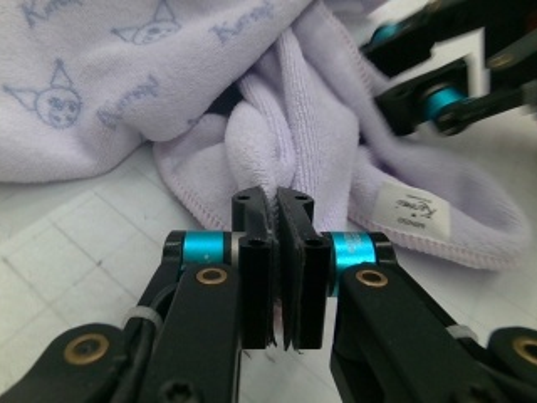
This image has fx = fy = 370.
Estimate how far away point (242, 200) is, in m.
0.10
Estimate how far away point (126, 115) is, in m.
0.14
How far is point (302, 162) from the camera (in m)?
0.13
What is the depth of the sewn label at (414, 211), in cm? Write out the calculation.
Physical size ~ 2.8 cm
Opposite edges: (376, 201), (448, 220)
Apparent size = sqrt((448 - 376)**2 + (220 - 201)**2) = 74 px
Depth = focal length * physical size / apparent size = 370 * 2.8 / 74 = 14.0 cm
